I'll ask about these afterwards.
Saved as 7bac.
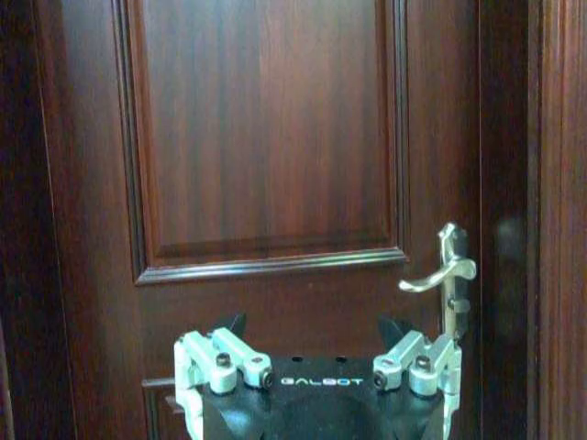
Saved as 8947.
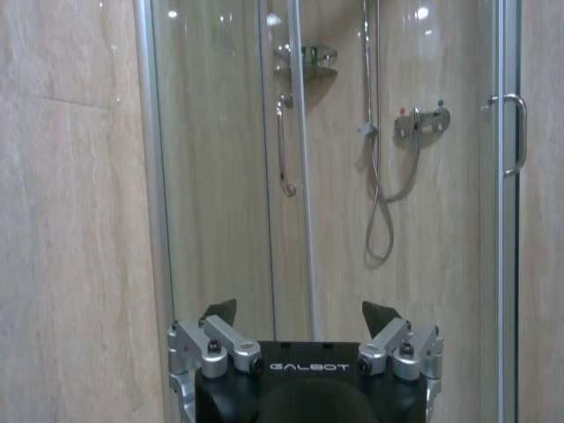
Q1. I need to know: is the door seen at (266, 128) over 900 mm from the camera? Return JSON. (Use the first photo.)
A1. {"value": false}

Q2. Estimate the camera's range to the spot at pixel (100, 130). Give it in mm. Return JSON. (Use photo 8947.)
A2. {"value_mm": 709}

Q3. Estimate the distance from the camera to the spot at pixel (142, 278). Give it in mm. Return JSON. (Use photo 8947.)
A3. {"value_mm": 787}

